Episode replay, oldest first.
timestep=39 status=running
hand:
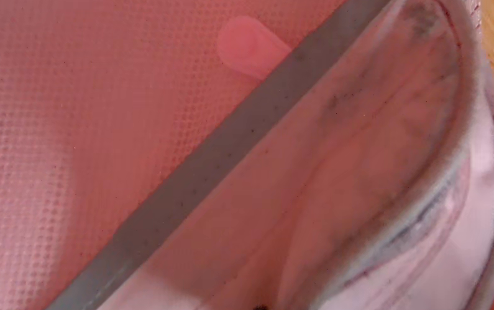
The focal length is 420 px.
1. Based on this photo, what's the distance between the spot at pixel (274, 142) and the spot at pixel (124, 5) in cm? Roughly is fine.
6
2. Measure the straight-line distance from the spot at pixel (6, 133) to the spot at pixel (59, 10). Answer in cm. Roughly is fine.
4
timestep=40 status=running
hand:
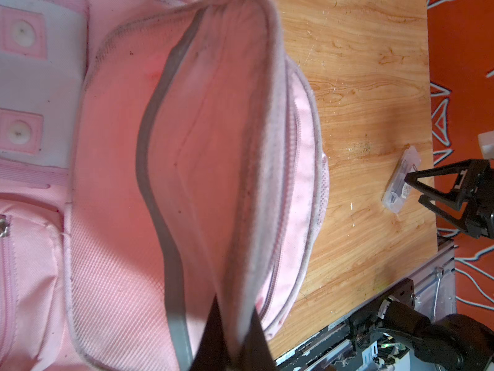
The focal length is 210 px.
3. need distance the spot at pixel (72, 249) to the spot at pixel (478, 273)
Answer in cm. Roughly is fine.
85
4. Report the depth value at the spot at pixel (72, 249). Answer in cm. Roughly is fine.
13
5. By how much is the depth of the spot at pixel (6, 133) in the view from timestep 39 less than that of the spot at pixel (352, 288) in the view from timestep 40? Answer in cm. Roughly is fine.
29
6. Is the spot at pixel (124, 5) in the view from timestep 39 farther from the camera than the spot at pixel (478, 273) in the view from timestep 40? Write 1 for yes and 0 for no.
0
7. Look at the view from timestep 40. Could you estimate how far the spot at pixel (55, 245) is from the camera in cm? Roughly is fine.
13
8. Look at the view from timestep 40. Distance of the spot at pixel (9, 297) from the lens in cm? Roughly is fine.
13
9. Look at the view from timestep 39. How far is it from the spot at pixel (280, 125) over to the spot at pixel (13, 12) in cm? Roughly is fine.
8
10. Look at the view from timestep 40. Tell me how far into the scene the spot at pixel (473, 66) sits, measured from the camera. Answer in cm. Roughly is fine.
50
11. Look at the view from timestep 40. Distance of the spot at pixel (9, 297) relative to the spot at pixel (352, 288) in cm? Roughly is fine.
46
